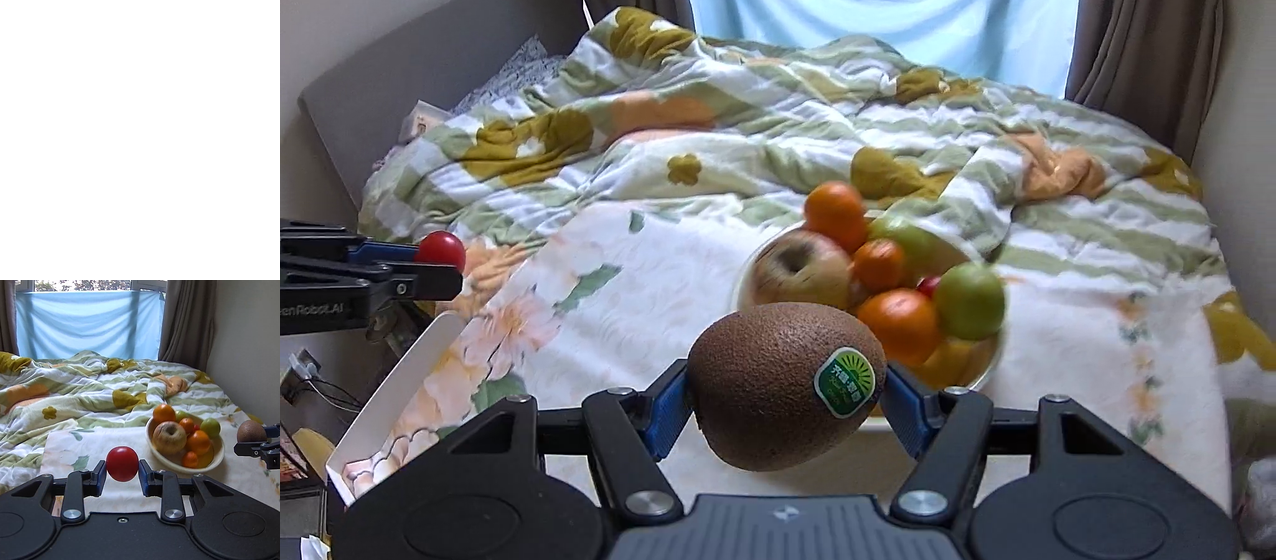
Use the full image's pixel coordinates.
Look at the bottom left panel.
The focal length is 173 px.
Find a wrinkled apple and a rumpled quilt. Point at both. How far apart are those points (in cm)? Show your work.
Wrinkled apple: pixel (168, 437), depth ≈ 33.0 cm
Rumpled quilt: pixel (42, 388), depth ≈ 79.2 cm
Gap across the image ≈ 54.0 cm
Depth gap = 79.2 - 33.0 = 46.2 cm
Total distance = sqrt(gap across the image^2 + depth gap^2) = sqrt(54.0^2 + 46.2^2) = 71.1 cm
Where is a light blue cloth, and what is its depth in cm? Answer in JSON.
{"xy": [88, 326], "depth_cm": 126.5}
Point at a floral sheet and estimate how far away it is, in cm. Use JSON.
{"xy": [77, 448], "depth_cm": 36.9}
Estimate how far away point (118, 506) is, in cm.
27.7
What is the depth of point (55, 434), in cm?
39.6
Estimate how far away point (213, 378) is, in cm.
128.2
